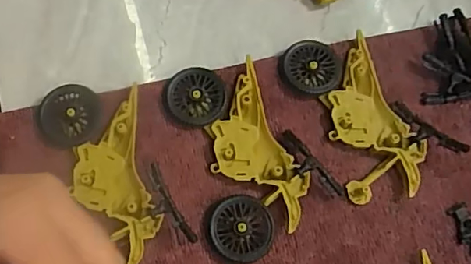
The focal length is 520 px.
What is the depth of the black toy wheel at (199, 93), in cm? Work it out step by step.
Opposite edges: (163, 97), (227, 97)
True size ≈ 3.9 cm
Apparent size = 227 − 163 = 64 px
Depth = focal length × true size ÷ apparent size = 520 × 3.9 ÷ 64 = 31.7 cm
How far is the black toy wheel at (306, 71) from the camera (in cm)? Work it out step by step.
Opposite edges: (278, 67), (342, 67)
True size ≈ 4.0 cm
Apparent size = 342 − 278 = 64 px
Depth = focal length × true size ÷ apparent size = 520 × 4.0 ÷ 64 = 32.5 cm
